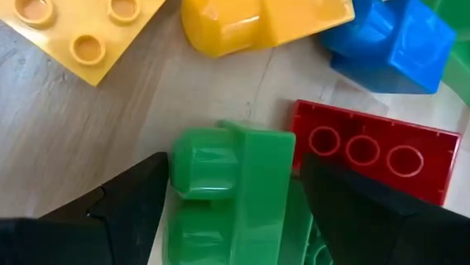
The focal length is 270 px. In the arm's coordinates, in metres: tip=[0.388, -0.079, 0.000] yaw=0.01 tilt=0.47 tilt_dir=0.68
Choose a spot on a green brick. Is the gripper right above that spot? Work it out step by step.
Green brick: at (232, 186)
Going straight down, the gripper lands at: (238, 165)
Gap right in the image ≈ -0.009 m
Gap up in the image ≈ -0.003 m
Image right, in the arm's axes = (cos(yaw), sin(yaw)) = (cos(0.01), sin(0.01)) = (1.000, 0.010)
Image up, in the arm's axes = (-sin(yaw), cos(yaw)) = (-0.010, 1.000)
Move = gap right × image right + gap up × image up = -0.009 × (1.000, 0.010) + (-0.003) × (-0.010, 1.000) = (-0.009, -0.003) m
New position = tip + move = (0.388, -0.079) + (-0.009, -0.003) = (0.379, -0.082) m
Length of the move = √((-0.009)² + (-0.003)²) = 0.009 m
Lined up (within 0.02 m)? 0.009 < 0.02, so yes
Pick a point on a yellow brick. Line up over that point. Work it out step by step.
Yellow brick: at (83, 12)
Going straight down, the gripper lands at: (238, 165)
Gap right in the image ≈ -0.054 m
Gap up in the image ≈ 0.052 m
Image right, in the arm's axes = (cos(yaw), sin(yaw)) = (cos(0.01), sin(0.01)) = (1.000, 0.010)
Image up, in the arm's axes = (-sin(yaw), cos(yaw)) = (-0.010, 1.000)
Move = gap right × image right + gap up × image up = -0.054 × (1.000, 0.010) + 0.052 × (-0.010, 1.000) = (-0.055, 0.051) m
New position = tip + move = (0.388, -0.079) + (-0.055, 0.051) = (0.333, -0.028) m
Length of the move = √((-0.055)² + 0.051²) = 0.075 m
Already lined up (within 0.02 m)? 0.075 ≥ 0.02, so no
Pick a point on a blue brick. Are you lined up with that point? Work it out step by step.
Blue brick: at (389, 41)
Going straight down, the gripper lands at: (238, 165)
Gap right in the image ≈ 0.062 m
Gap up in the image ≈ 0.050 m
Image right, in the arm's axes = (cos(yaw), sin(yaw)) = (cos(0.01), sin(0.01)) = (1.000, 0.010)
Image up, in the arm's axes = (-sin(yaw), cos(yaw)) = (-0.010, 1.000)
Move = gap right × image right + gap up × image up = 0.062 × (1.000, 0.010) + 0.050 × (-0.010, 1.000) = (0.061, 0.051) m
New position = tip + move = (0.388, -0.079) + (0.061, 0.051) = (0.449, -0.028) m
Length of the move = √(0.061² + 0.051²) = 0.080 m
Lined up (within 0.02 m)? 0.080 ≥ 0.02, so no
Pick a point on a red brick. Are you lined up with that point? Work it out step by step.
Red brick: at (373, 151)
Going straight down, the gripper lands at: (238, 165)
Gap right in the image ≈ 0.057 m
Gap up in the image ≈ 0.004 m
Image right, in the arm's axes = (cos(yaw), sin(yaw)) = (cos(0.01), sin(0.01)) = (1.000, 0.010)
Image up, in the arm's axes = (-sin(yaw), cos(yaw)) = (-0.010, 1.000)
Move = gap right × image right + gap up × image up = 0.057 × (1.000, 0.010) + 0.004 × (-0.010, 1.000) = (0.057, 0.005) m
New position = tip + move = (0.388, -0.079) + (0.057, 0.005) = (0.445, -0.074) m
Length of the move = √(0.057² + 0.005²) = 0.057 m
Lined up (within 0.02 m)? 0.057 ≥ 0.02, so no
